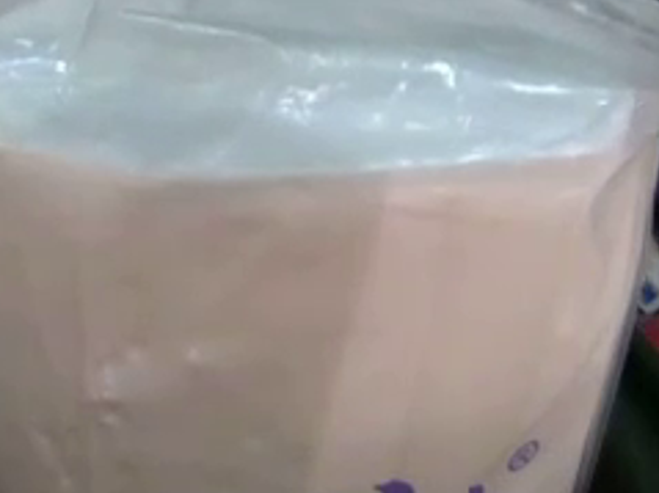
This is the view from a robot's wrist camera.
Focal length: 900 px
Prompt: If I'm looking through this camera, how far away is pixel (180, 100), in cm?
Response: About 7.0 centimetres.

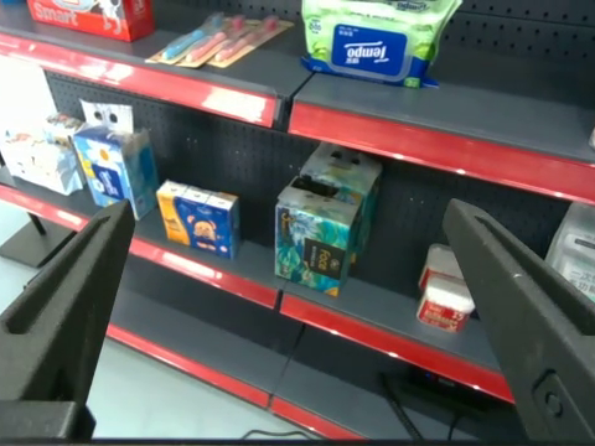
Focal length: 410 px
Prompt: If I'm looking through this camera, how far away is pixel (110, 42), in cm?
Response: About 63.3 centimetres.

